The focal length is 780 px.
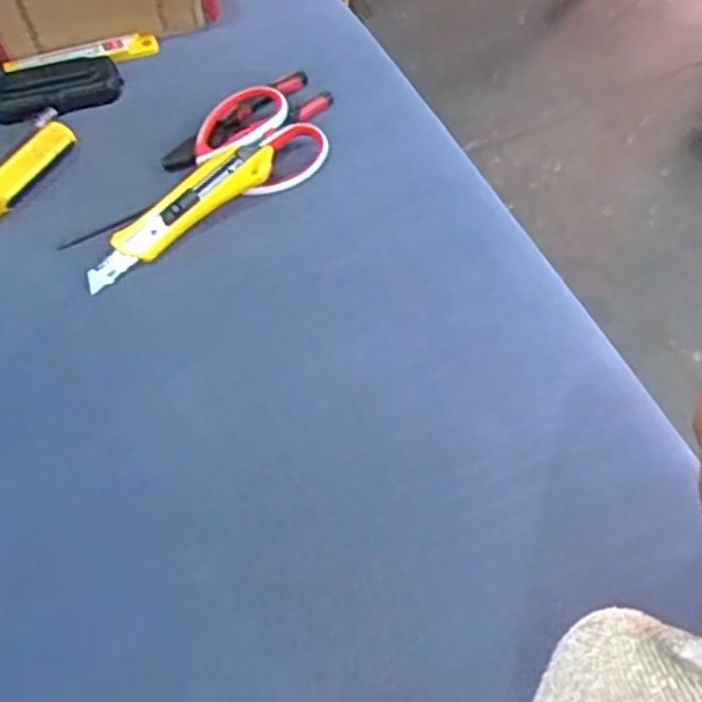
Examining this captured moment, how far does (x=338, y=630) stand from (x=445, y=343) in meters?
0.199

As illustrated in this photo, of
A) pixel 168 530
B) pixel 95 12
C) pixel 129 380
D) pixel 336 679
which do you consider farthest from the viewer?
pixel 95 12

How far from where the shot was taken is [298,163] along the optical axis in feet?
2.137

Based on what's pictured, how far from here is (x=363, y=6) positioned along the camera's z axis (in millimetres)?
2006

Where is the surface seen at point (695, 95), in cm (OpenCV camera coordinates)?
(91.4, -67.4, 191.8)

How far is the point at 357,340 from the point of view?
55.1 cm

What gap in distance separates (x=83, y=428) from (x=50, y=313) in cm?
10.4

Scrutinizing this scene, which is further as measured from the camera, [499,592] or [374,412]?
[374,412]

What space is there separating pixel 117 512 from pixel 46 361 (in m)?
0.128

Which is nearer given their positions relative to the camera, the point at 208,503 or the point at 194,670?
the point at 194,670

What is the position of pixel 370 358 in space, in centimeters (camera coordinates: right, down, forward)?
(1.5, 0.4, 54.3)

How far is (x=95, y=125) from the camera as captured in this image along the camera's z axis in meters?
0.687

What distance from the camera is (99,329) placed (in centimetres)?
57.2

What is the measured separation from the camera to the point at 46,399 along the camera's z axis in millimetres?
547

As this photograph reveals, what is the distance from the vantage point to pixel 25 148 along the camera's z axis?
0.644 meters

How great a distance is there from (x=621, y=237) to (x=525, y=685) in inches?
49.74

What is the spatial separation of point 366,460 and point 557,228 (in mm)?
1184

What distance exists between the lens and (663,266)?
4.907 ft

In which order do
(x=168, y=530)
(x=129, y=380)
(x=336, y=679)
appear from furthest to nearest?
1. (x=129, y=380)
2. (x=168, y=530)
3. (x=336, y=679)

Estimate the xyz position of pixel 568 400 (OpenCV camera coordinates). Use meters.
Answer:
(0.149, 0.034, 0.521)

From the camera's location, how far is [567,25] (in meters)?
1.966

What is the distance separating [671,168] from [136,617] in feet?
4.943

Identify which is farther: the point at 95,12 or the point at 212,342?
the point at 95,12
